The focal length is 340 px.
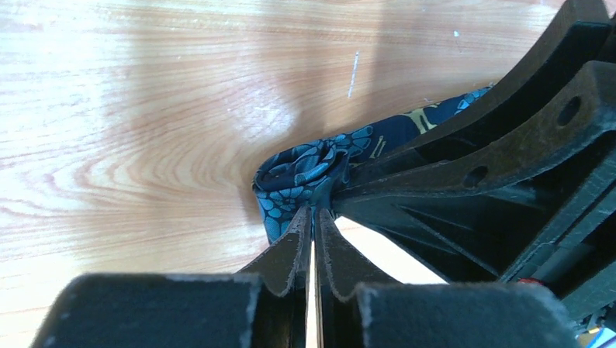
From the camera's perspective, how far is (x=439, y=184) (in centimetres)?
11.8

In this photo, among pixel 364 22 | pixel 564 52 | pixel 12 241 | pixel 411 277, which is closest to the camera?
pixel 564 52

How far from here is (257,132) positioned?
0.161 m

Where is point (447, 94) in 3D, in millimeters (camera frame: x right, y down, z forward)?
(86, -49, 203)

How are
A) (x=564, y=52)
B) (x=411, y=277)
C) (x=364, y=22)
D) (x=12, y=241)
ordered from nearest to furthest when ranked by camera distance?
(x=564, y=52), (x=12, y=241), (x=364, y=22), (x=411, y=277)

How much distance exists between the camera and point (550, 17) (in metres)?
0.217

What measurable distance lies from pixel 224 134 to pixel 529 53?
125 millimetres

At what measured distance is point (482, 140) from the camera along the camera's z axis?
0.129 meters

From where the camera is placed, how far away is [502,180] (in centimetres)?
9.5

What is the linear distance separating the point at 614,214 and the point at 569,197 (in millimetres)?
23

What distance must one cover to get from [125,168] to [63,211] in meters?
0.030

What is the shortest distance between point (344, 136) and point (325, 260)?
9.8 centimetres

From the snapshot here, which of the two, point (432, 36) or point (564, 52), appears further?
point (432, 36)

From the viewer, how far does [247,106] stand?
155mm

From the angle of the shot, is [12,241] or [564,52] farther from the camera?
[12,241]

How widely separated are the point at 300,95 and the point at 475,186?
92 mm

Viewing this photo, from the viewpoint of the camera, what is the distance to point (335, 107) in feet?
0.572

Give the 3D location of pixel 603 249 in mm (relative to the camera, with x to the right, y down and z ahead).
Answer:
(89, 23, 98)

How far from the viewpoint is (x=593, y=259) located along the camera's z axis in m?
0.100

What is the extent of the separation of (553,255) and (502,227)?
0.85 inches

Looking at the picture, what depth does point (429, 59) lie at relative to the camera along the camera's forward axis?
18.8 cm

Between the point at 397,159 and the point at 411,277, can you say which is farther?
the point at 411,277

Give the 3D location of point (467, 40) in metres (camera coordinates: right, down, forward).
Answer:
(0.094, -0.079, 0.195)
